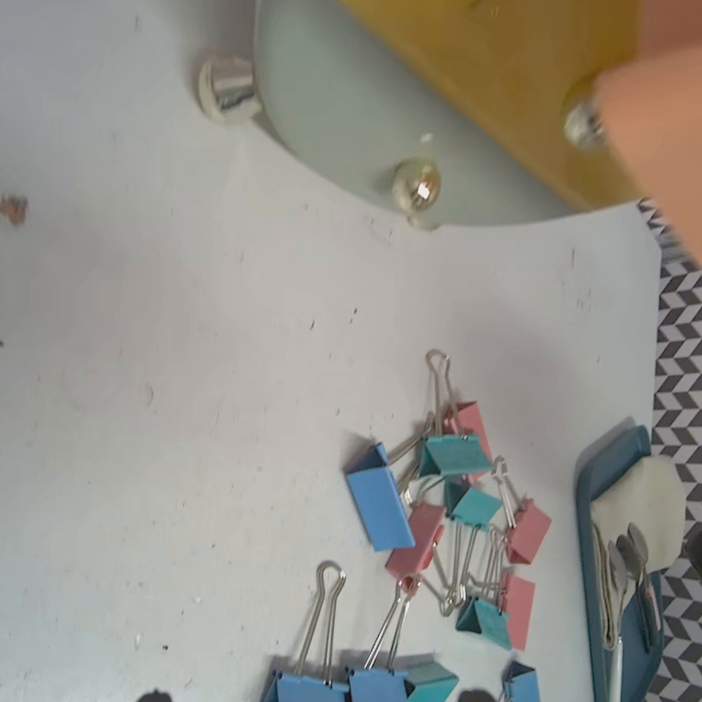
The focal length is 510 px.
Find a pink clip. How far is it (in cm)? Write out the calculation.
Location: (407, 563)
Endpoints: (400, 578), (438, 504)
Size in the image = sqrt((438 - 400)^2 + (578 - 504)^2) = 83 px
True size: about 5.3 cm
Depth = focal length * true size / size in the image = 510 * 5.3 / 83 = 32.6 cm
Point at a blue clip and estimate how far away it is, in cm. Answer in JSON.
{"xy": [371, 480], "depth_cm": 29.0}
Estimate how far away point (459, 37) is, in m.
0.162
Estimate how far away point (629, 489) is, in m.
0.585
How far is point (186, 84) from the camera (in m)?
0.230
